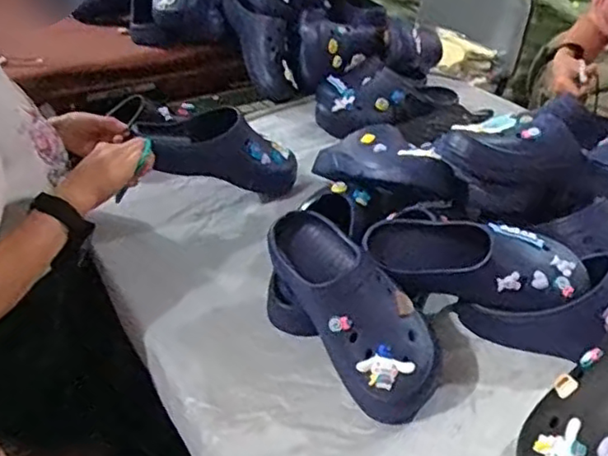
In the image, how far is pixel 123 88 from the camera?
135.5 centimetres

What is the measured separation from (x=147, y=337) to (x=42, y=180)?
23.7 cm

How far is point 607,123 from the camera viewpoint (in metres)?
1.143

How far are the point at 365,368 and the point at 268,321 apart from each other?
17.9 cm

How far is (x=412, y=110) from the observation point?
4.172ft

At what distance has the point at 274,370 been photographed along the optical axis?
717 millimetres

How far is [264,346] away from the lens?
747 mm

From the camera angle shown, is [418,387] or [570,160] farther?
[570,160]

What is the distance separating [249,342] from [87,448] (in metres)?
0.361

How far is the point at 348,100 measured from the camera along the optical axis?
130.0 cm

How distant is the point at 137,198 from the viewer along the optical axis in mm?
1015

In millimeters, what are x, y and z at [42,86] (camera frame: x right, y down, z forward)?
(-493, -268, 1194)

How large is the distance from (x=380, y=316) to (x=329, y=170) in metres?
0.378

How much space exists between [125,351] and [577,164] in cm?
70.1

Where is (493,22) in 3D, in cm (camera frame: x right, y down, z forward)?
(62.6, -68.0, 209.4)

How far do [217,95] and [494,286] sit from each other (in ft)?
3.027

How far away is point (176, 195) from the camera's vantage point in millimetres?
1051

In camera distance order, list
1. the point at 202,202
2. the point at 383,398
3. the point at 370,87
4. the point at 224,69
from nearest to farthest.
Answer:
the point at 383,398, the point at 202,202, the point at 370,87, the point at 224,69

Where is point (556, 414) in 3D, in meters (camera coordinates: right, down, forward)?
(0.238, 0.176, 0.596)

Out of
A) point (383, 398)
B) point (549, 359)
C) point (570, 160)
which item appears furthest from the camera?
point (570, 160)

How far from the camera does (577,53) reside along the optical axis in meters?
1.423

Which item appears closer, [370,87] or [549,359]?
[549,359]
